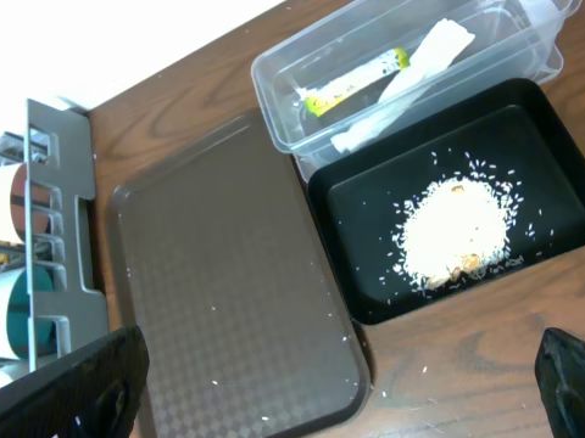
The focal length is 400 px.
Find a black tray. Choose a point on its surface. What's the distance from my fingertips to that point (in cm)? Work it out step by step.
Where the fingertips would meet: pixel (335, 362), depth ≈ 9.5 cm
Black tray: pixel (503, 127), depth ≈ 44.1 cm
Forward = object depth − fingertip depth = 44.1 − 9.5 = 34.6 cm
Right of the fingertips ≈ 18.8 cm
Down from the fingertips ≈ -13.6 cm
Distance = √(forward² + right² + down²) = √(34.6² + 18.8² + (-13.6)²) = 41.7 cm
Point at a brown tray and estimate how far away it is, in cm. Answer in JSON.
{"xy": [227, 287], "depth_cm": 50.2}
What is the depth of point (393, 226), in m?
0.45
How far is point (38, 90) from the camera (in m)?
0.60
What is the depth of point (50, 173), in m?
0.56
